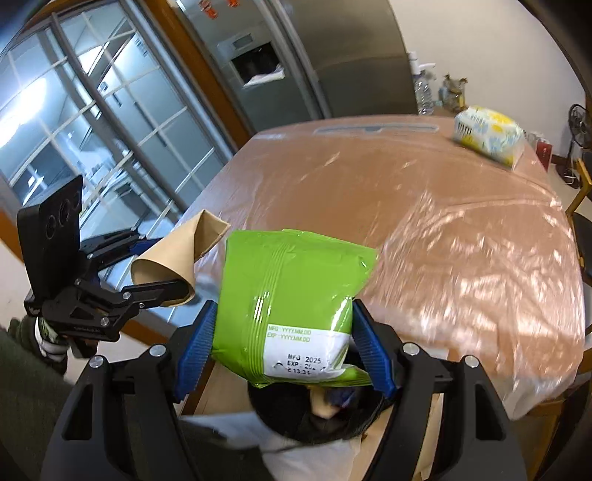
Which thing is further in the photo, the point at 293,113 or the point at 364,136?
the point at 293,113

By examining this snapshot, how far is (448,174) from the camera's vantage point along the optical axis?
9.67 inches

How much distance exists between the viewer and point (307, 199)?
1.064ft

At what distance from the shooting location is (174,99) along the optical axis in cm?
90.6

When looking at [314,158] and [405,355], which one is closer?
[405,355]

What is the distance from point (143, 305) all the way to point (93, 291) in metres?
0.043

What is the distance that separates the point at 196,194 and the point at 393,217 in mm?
1070

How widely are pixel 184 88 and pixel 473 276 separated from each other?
138.1cm

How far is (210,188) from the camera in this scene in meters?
0.486

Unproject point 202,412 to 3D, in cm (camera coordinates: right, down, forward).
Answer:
(-45.7, 90.5, 96.9)

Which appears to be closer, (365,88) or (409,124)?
(409,124)

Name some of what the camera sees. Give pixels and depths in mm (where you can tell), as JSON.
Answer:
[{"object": "yellow-and-white tissue pack", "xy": [488, 135]}, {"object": "paper cone", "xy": [174, 255], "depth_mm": 134}, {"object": "green snack bag", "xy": [292, 292], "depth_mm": 97}, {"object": "table", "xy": [426, 207], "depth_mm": 232}, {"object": "bin", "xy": [318, 418]}]

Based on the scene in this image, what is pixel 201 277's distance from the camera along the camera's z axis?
0.313 meters

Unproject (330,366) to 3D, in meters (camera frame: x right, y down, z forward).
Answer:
(0.018, 0.046, 0.080)

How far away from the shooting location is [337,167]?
0.345 meters

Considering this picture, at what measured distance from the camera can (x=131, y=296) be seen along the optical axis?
13.1 cm

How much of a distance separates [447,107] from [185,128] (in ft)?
5.399

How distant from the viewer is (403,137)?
0.330m
